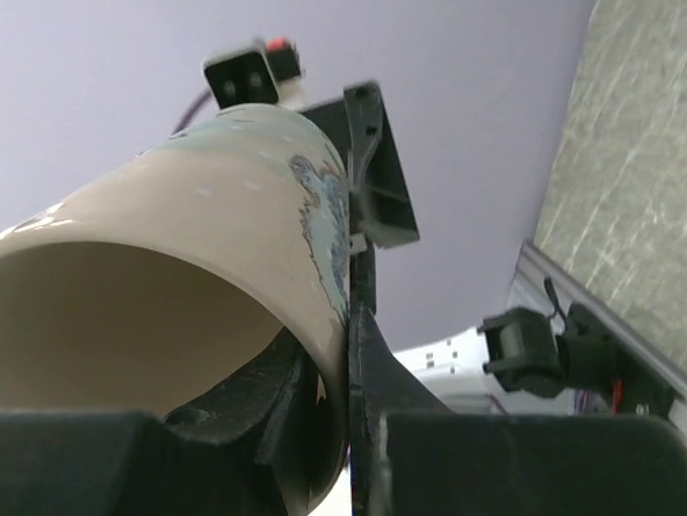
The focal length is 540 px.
Report the depth value at point (398,193). Tell me briefly. -> Depth: 12.0 in.
Checking: how far is point (488,171) from my camera right now? Answer in a sentence. -> The camera is 32.1 in from point (488,171).
Which is closest to the camera between point (274,417) and point (19,171)? Answer in a sentence. -> I'd say point (274,417).
What's the distance from my viewpoint to point (674,200)? Answer in a sentence. -> It's roughly 20.9 in from the lens.
camera to point (460,25) distance pls
Tell me briefly. -> 28.9 in.
Compute the depth of point (247,118) in camera coordinates. Answer in a sentence. -> I'd estimate 7.5 in.
Roughly how far is point (247,118) from point (19,171) in the actual scene? Tell me briefly. -> Around 29.4 in.
